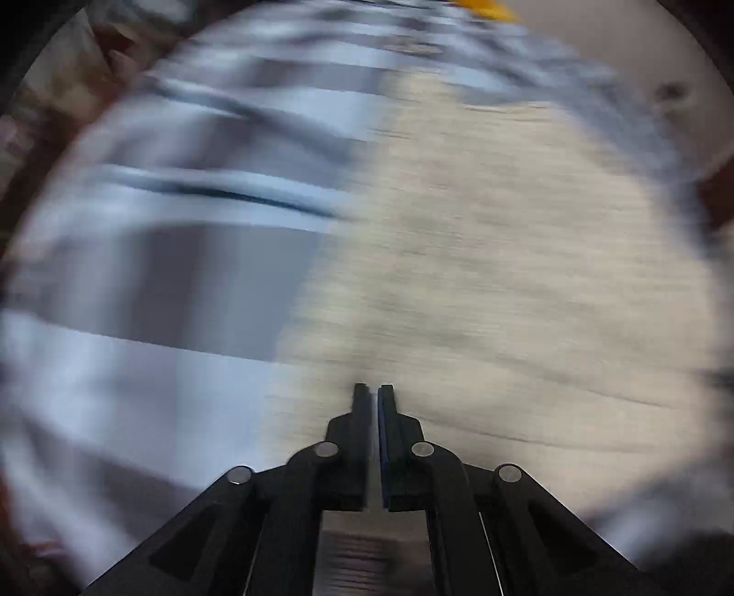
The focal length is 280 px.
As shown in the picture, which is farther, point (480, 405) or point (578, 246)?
point (578, 246)

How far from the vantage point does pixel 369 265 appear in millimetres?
116

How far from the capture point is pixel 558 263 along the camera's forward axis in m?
0.128

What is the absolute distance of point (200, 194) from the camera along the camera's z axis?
114mm

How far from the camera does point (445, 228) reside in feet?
0.412

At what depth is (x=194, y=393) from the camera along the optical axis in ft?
0.321

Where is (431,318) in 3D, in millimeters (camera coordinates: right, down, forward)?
(23, 0, 109)

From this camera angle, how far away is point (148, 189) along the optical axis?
0.111 m

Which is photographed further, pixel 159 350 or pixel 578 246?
pixel 578 246

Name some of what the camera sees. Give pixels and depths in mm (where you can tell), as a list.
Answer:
- pale wall (619,55)
- cream woven garment (482,274): 121 mm

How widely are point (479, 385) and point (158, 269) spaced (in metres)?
0.150

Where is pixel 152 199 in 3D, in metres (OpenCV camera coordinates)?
(-0.122, -0.065, 0.110)

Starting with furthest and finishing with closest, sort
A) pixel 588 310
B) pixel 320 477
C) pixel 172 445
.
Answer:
pixel 588 310, pixel 172 445, pixel 320 477

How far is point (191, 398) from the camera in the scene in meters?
0.097

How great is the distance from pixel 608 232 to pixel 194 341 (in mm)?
251

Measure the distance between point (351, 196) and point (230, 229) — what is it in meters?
0.059

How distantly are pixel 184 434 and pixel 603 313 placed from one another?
0.220 m

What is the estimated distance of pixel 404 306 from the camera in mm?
110
